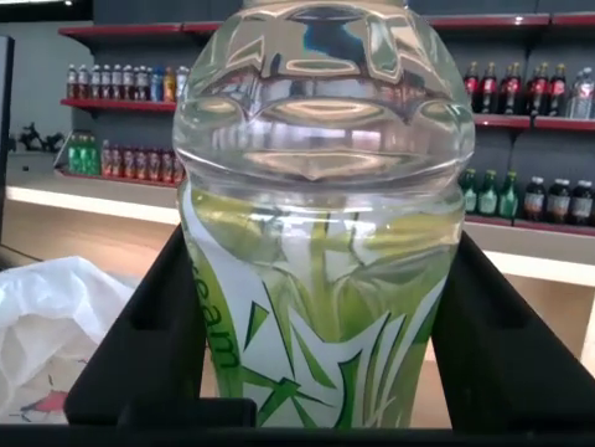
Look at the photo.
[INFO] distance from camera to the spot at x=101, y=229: 70.0 centimetres.
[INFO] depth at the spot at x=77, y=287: 39.0 centimetres.
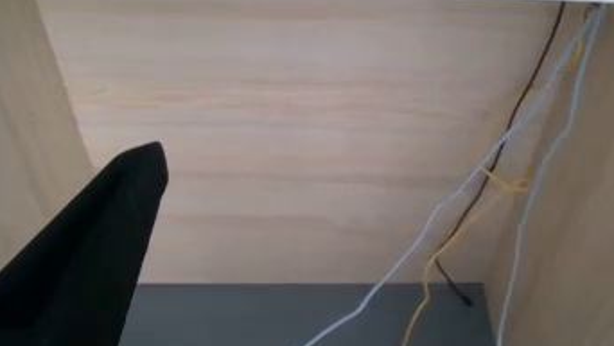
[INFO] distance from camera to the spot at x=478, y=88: 100.6 centimetres.
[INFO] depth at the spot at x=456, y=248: 131.4 centimetres.
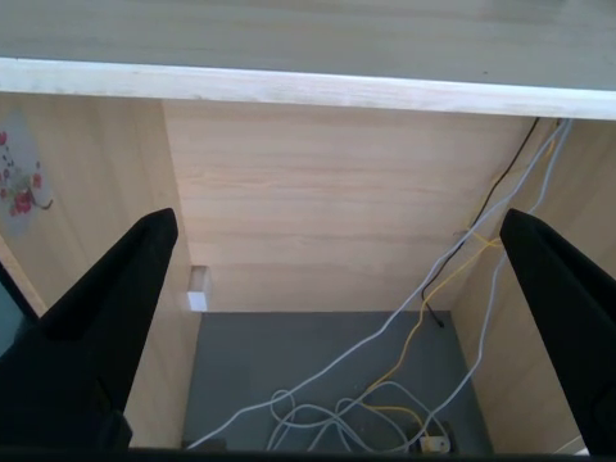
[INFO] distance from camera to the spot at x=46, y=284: 44.7 centimetres.
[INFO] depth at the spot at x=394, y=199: 107.4 centimetres.
